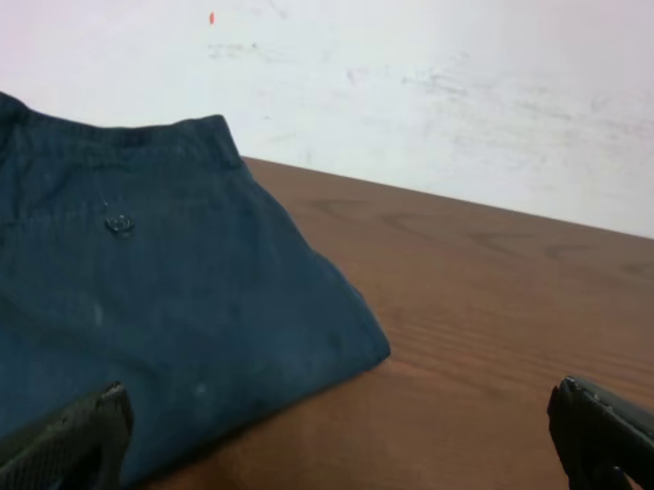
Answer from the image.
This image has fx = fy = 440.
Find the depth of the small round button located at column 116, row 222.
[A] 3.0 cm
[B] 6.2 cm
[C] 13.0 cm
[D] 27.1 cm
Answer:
D
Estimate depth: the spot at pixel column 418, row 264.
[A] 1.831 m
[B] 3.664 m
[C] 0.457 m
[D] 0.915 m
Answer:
C
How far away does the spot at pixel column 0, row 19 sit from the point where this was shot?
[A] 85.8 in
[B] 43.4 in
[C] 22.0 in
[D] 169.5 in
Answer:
C
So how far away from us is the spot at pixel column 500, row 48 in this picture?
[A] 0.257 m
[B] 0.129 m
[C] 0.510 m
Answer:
C
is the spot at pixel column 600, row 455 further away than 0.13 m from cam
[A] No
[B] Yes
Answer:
A
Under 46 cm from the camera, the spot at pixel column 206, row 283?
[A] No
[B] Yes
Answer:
B
